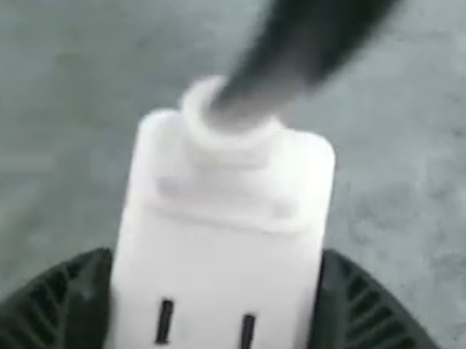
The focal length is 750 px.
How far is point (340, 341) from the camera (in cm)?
10.6
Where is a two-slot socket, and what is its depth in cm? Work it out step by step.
Location: (213, 306)
Endpoints: (112, 271), (312, 308)
Apparent size = √((312 - 112)² + (308 - 271)²) = 203 px
Actual size ≈ 3.3 cm
Distance = focal length × actual size / apparent size = 750 × 3.3 / 203 = 12.2 cm
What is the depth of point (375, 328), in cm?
10.6
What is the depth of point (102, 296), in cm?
12.0
